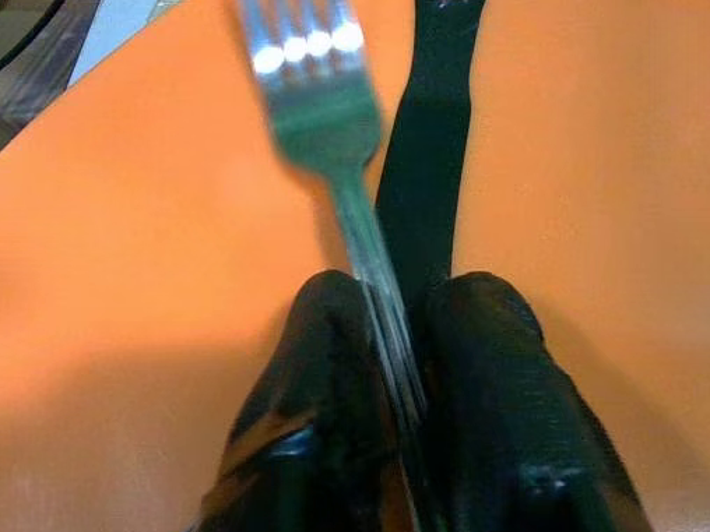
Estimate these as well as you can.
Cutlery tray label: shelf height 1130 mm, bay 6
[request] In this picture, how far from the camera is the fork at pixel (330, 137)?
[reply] ~4.7 inches
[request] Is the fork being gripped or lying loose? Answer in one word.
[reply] Gripped
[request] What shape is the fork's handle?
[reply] The fork's handle is long and narrow.
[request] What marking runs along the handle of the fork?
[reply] Lengthwise grooves
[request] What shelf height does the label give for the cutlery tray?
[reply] 1130 mm
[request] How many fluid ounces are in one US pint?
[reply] 16 US fluid ounces
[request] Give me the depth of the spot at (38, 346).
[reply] ~4.3 inches
